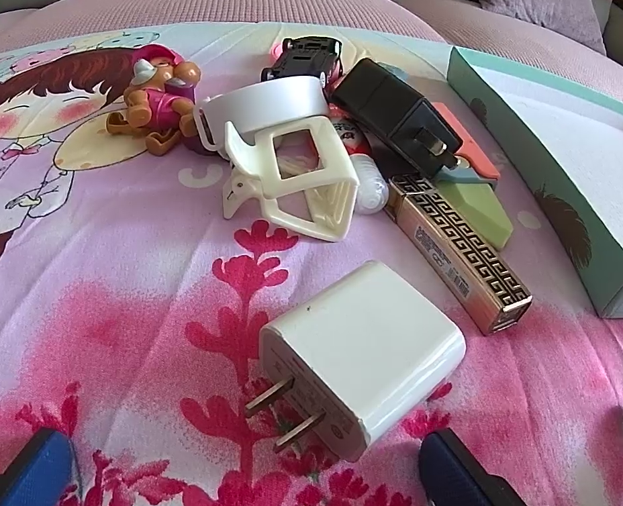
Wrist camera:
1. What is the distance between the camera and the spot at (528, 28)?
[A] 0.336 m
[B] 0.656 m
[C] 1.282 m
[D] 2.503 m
[B] 0.656 m
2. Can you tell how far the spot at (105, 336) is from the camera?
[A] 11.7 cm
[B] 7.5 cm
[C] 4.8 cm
[A] 11.7 cm
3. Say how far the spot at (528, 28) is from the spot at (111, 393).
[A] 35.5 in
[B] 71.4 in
[A] 35.5 in
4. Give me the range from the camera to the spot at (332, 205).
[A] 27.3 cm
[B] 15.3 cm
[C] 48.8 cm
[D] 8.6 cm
[B] 15.3 cm
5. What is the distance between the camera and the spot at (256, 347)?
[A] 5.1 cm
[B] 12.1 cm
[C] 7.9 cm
[B] 12.1 cm
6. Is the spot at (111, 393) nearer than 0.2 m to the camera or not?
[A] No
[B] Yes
[B] Yes
